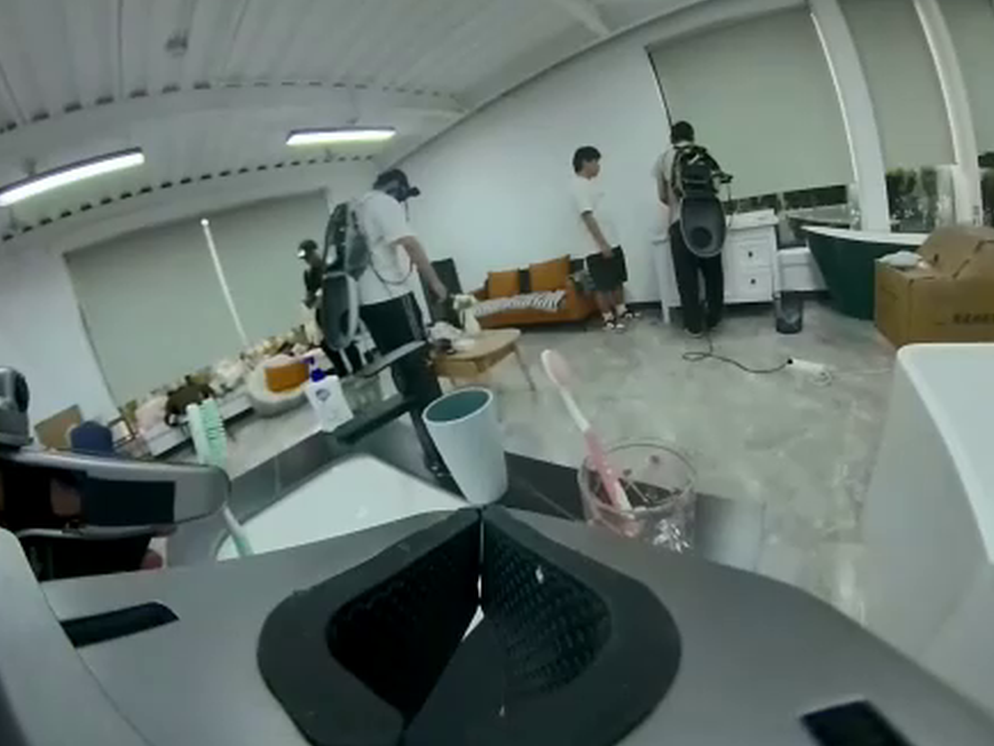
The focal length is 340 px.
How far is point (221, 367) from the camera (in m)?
3.68
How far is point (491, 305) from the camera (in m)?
3.93
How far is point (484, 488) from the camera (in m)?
0.38
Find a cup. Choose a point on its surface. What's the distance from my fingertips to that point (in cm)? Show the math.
Where the fingertips would meet: at (460, 507), depth ≈ 10.7 cm
Cup: at (472, 470), depth ≈ 36.3 cm
Forward = object depth - fingertip depth = 36.3 - 10.7 = 25.6 cm
Right of the fingertips ≈ -0.3 cm
Down from the fingertips ≈ 8.4 cm
Distance = √(forward² + right² + down²) = √(25.6² + (-0.3)² + 8.4²) = 26.9 cm
